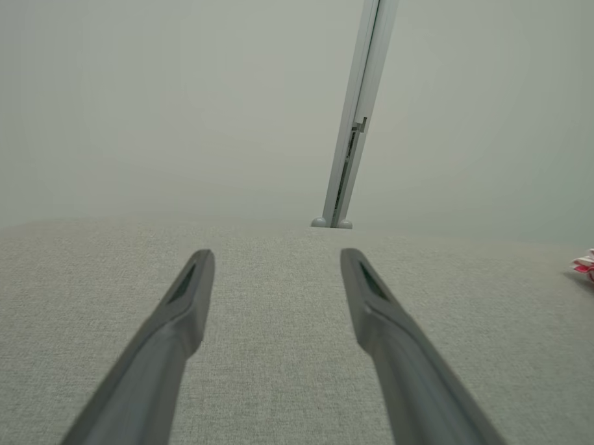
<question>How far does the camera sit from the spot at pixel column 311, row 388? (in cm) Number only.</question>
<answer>22.1</answer>
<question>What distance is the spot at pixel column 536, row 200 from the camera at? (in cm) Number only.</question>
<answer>92.5</answer>
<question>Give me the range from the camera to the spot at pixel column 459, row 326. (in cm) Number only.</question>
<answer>30.4</answer>
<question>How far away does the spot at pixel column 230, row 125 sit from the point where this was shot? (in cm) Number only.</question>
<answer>72.6</answer>
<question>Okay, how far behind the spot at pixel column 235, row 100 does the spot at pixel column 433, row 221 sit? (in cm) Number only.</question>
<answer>20.3</answer>
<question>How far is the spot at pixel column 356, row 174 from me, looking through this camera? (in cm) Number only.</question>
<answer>81.9</answer>
